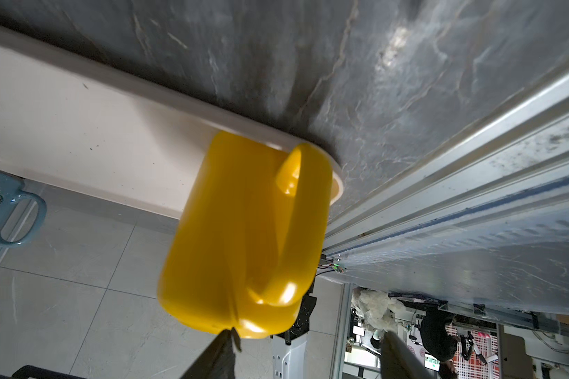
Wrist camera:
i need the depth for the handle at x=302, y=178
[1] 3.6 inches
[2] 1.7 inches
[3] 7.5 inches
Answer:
[1] 3.6 inches
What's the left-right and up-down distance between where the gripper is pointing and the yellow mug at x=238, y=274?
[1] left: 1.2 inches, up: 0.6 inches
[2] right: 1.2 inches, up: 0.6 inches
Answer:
[1] left: 1.2 inches, up: 0.6 inches
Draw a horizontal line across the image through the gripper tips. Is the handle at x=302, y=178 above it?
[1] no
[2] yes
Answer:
[2] yes
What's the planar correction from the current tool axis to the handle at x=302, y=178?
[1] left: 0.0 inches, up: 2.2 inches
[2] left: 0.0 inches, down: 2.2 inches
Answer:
[1] left: 0.0 inches, up: 2.2 inches
